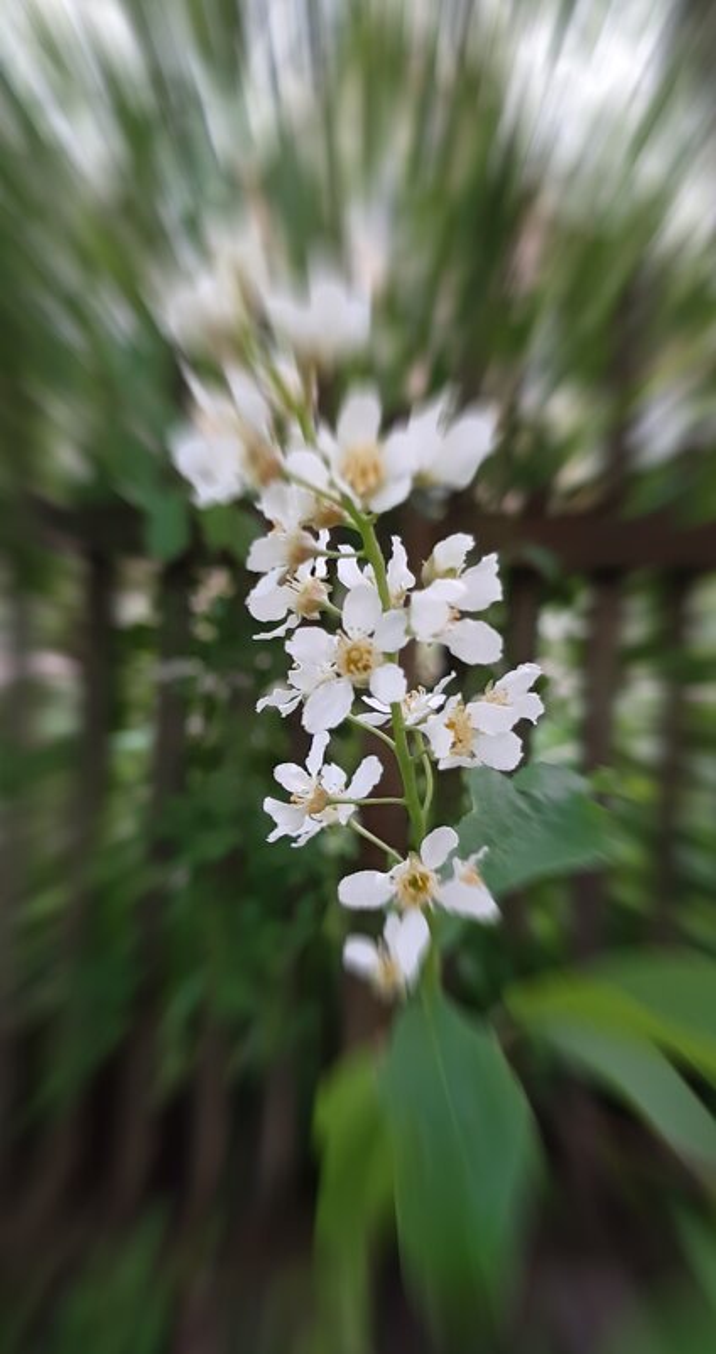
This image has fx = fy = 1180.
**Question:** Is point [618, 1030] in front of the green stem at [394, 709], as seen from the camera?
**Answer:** no

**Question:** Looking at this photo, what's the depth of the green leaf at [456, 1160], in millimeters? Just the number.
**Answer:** 128

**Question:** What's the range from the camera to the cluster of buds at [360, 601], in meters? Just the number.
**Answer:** 0.124

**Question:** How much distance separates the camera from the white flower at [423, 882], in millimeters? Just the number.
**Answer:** 134

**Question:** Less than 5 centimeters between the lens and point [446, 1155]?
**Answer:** no

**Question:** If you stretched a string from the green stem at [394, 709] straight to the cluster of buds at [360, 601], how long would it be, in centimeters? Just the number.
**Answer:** 1.4

